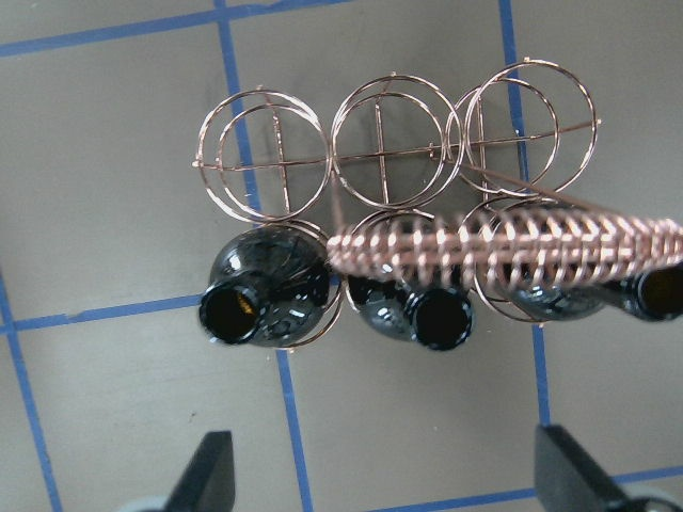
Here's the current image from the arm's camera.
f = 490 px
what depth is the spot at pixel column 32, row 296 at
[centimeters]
44.7 centimeters
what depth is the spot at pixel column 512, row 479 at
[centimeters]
47.7 centimeters
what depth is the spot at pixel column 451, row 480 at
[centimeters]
47.7 centimeters
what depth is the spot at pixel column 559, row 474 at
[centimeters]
12.8 centimeters
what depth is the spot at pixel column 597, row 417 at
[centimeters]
46.8 centimeters
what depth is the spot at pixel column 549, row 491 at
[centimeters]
13.6 centimeters
